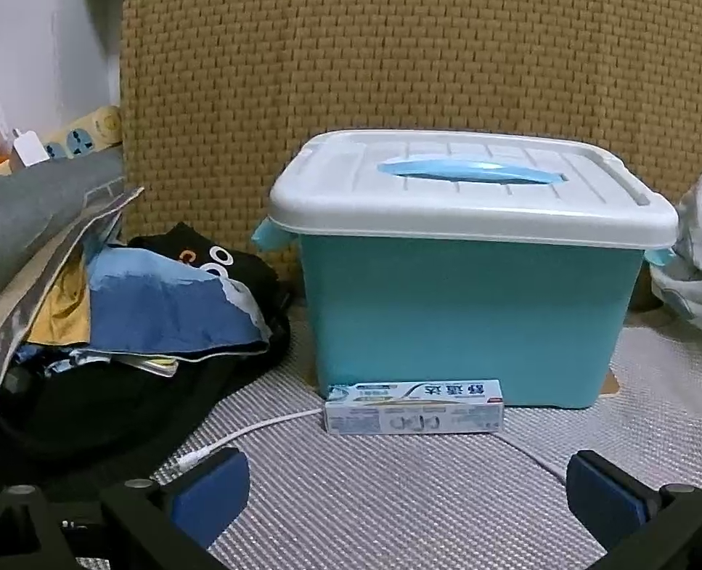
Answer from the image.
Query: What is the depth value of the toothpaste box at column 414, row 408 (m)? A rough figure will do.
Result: Roughly 0.35 m from the viewpoint.
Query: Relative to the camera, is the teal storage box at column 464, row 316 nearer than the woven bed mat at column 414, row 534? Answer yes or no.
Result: No.
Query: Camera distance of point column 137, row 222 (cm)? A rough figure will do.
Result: The depth is 60 cm.
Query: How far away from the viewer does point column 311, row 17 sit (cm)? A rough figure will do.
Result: I'd say 53 cm.
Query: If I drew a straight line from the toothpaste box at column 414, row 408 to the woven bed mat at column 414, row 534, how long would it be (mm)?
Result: They're about 96 mm apart.
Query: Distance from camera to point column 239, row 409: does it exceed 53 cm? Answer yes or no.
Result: No.
